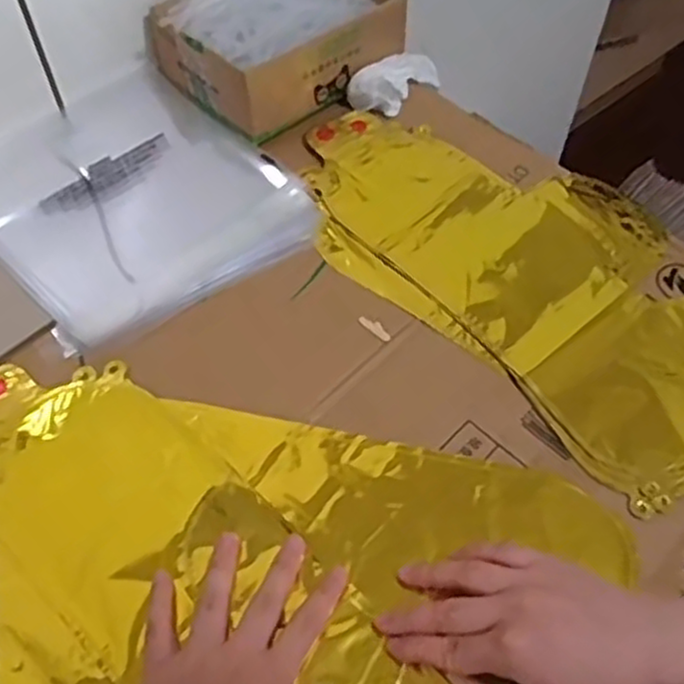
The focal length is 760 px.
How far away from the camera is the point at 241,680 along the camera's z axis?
15.45 inches

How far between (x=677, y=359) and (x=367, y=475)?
0.790ft

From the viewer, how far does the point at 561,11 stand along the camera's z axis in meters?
1.418

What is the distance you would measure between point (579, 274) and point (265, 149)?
0.282m

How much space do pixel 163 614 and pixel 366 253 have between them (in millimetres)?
292

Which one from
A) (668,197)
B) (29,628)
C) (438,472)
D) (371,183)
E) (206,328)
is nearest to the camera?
(29,628)

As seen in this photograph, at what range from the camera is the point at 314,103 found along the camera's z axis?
652 mm

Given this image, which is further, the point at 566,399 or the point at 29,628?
the point at 566,399

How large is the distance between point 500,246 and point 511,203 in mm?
51

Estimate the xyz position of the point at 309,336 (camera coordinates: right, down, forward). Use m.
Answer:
(-0.022, -0.004, 0.546)

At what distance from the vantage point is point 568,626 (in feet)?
1.242

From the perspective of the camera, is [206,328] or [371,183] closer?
[206,328]

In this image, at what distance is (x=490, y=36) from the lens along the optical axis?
151.1 centimetres

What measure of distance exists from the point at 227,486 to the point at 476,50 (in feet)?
4.316

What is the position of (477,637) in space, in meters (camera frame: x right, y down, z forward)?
(0.072, 0.156, 0.396)

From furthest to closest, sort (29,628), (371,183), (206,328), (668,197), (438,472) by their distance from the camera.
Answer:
1. (668,197)
2. (371,183)
3. (206,328)
4. (438,472)
5. (29,628)

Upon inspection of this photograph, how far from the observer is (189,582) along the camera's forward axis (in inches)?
17.41

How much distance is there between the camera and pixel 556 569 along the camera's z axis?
41.6 cm

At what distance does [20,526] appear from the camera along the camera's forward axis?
1.504 ft

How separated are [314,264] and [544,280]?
17.3 centimetres

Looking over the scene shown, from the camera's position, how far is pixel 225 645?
1.327ft

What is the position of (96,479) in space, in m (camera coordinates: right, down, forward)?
(-0.149, 0.084, 0.473)

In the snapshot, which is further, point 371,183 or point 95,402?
point 371,183
